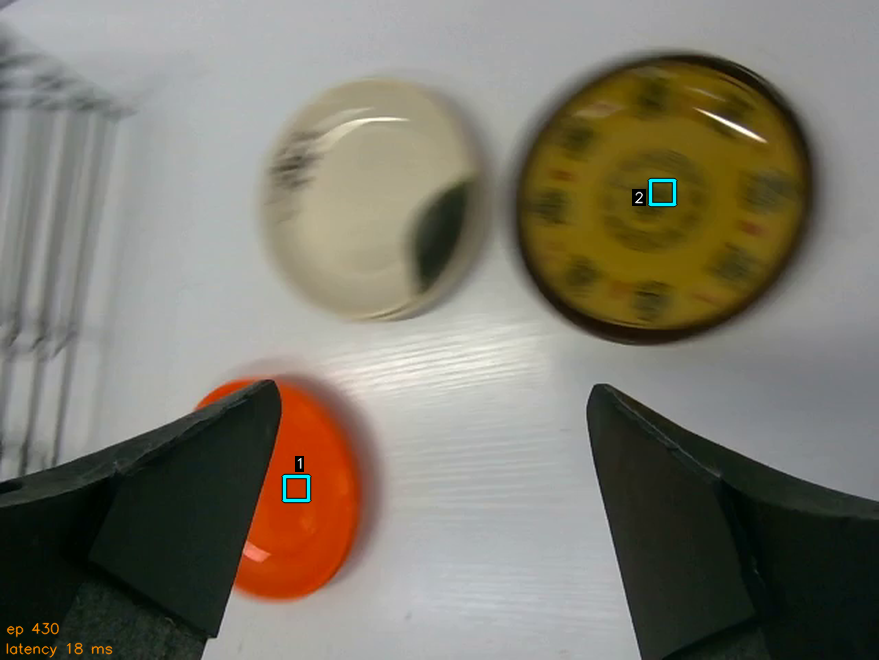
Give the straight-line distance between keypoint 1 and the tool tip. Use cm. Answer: 26.3 centimeters
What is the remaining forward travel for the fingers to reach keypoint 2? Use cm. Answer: 15.8 centimeters
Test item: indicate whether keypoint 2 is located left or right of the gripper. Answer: Right
